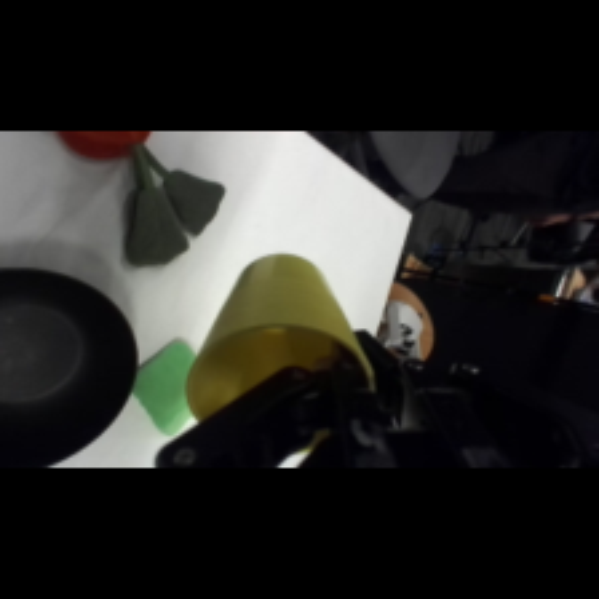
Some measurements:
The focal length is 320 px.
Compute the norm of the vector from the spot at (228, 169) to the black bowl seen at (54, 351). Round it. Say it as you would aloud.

Twenty-seven centimetres

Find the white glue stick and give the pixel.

White glue stick not found

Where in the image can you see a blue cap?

Not in view

